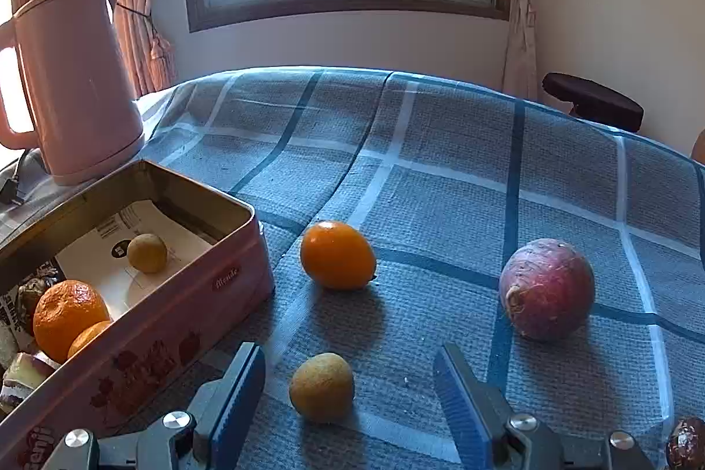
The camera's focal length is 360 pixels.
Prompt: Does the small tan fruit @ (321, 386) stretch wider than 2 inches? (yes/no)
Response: no

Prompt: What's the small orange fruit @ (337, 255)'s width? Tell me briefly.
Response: Best guess: 1.6 inches.

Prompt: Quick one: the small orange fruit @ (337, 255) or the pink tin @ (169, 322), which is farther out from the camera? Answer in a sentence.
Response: That would be the small orange fruit.

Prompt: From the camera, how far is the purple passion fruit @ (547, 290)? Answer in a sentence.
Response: Its depth is about 5.6 inches.

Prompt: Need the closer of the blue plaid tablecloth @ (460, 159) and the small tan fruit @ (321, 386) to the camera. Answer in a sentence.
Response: The small tan fruit is nearer the lens.

